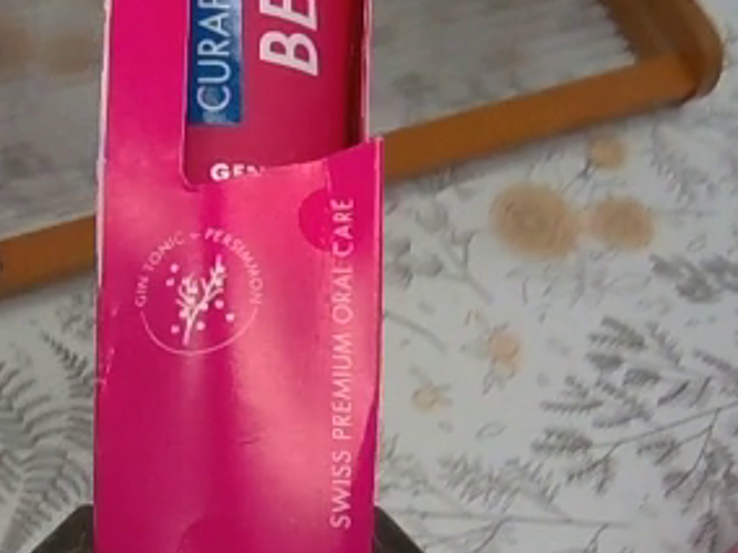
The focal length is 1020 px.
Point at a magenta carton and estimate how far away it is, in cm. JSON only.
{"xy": [242, 167], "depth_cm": 13.3}
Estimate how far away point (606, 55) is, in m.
0.492
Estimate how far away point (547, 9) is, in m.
0.502
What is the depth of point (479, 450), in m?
0.408
